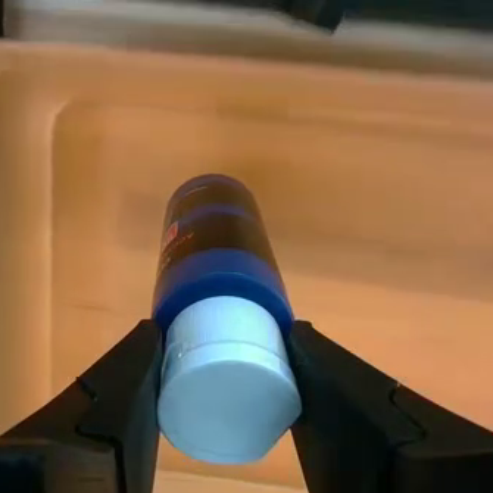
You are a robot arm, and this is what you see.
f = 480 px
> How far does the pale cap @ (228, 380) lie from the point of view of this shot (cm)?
Somewhere near 8.1 cm.
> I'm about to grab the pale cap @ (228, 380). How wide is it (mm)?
22 mm wide.
